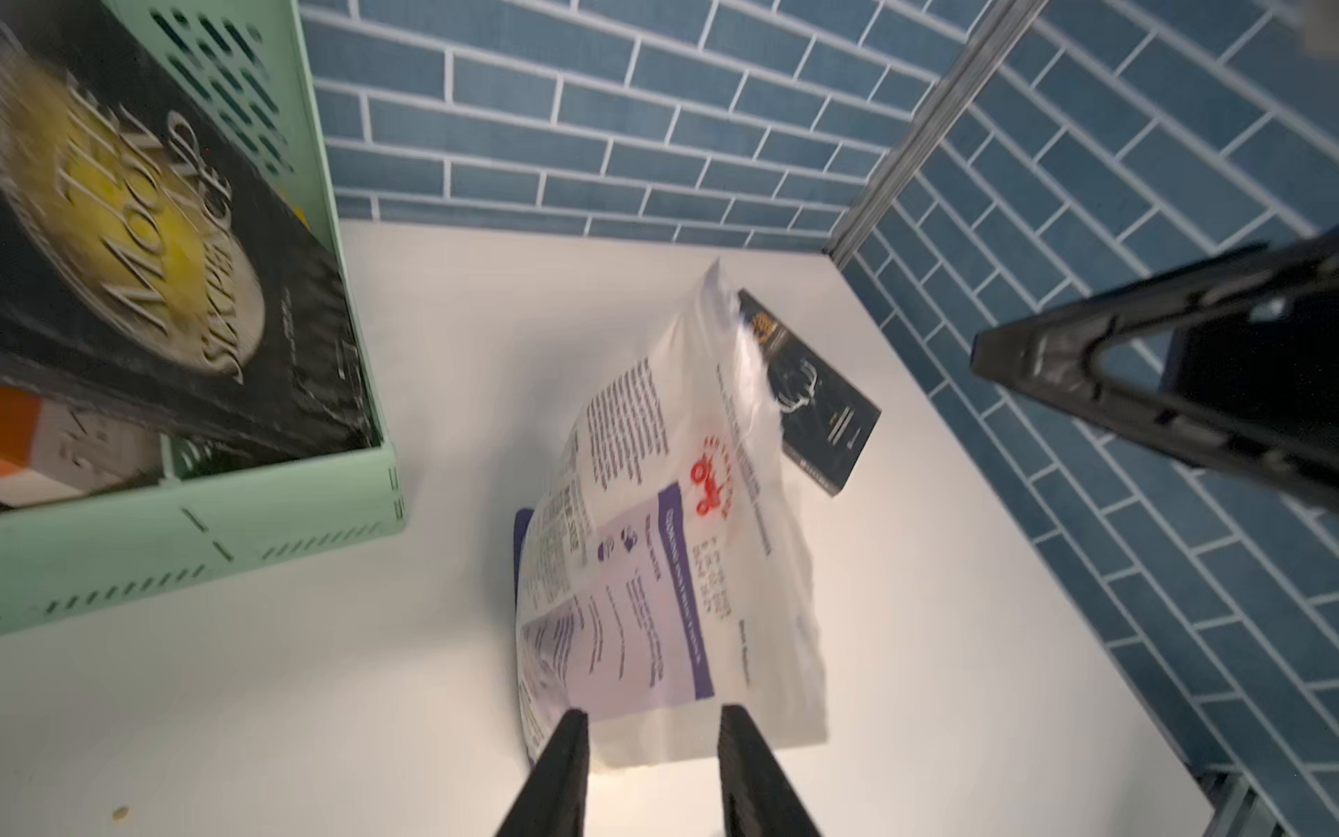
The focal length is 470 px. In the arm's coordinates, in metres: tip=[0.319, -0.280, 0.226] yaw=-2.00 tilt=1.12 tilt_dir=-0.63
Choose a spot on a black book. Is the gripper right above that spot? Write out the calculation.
Black book: at (174, 306)
Spot straight below the gripper: (509, 772)
Offset right in the picture: about -0.174 m
Offset up in the picture: about 0.142 m
Picture right, in the arm's axes = (cos(yaw), sin(yaw)) = (cos(-2.00), sin(-2.00)) = (-0.416, -0.909)
Picture up, in the arm's axes = (-sin(yaw), cos(yaw)) = (0.909, -0.416)
Move = offset right * picture right + offset up * picture up = -0.174 * (-0.416, -0.909) + 0.142 * (0.909, -0.416) = (0.201, 0.099) m
Goal = tip + move = (0.319, -0.280) + (0.201, 0.099) = (0.520, -0.181) m
Length of the move = sqrt(0.201^2 + 0.099^2) = 0.224 m
Lined up (within 0.02 m)? 0.224 >= 0.02, so no
